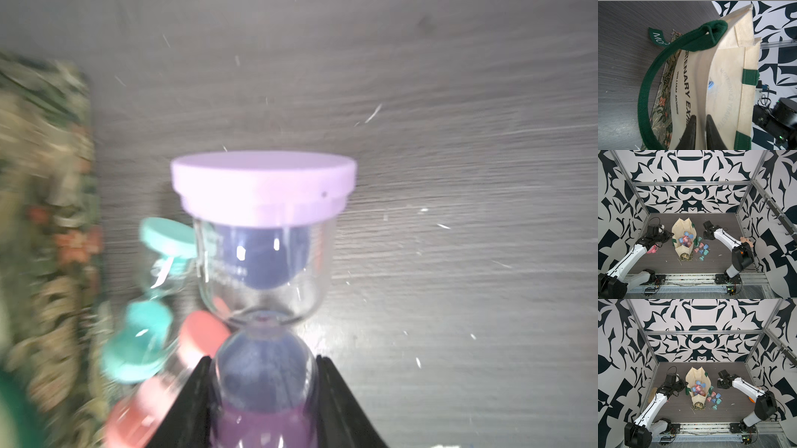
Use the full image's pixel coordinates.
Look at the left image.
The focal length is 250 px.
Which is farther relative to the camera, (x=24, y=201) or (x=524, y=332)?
(x=524, y=332)

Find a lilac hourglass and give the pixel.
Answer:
[264,186]

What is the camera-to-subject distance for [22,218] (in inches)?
5.47

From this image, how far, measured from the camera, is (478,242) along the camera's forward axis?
0.193m

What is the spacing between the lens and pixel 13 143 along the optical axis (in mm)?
139

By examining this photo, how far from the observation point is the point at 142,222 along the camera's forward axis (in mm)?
192

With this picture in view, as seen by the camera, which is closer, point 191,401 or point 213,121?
point 191,401

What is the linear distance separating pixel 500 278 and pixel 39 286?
316 millimetres

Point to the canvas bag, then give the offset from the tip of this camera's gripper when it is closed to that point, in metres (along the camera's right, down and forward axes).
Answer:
(39,217), offset (-0.165, -0.055, 0.056)

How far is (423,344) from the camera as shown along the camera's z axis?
201 mm

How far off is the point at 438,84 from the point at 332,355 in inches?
7.86

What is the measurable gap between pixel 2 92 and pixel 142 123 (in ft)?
0.256

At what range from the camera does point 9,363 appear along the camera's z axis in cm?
12.5

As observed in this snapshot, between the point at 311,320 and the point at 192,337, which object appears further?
the point at 311,320

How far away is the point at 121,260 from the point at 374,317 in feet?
0.683

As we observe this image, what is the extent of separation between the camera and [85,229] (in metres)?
0.185

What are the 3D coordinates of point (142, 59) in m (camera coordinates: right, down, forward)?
(-0.119, -0.116, 0.179)

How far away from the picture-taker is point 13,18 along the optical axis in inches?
6.88

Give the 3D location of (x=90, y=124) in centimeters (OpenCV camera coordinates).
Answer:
(-16.6, -7.5, 18.3)
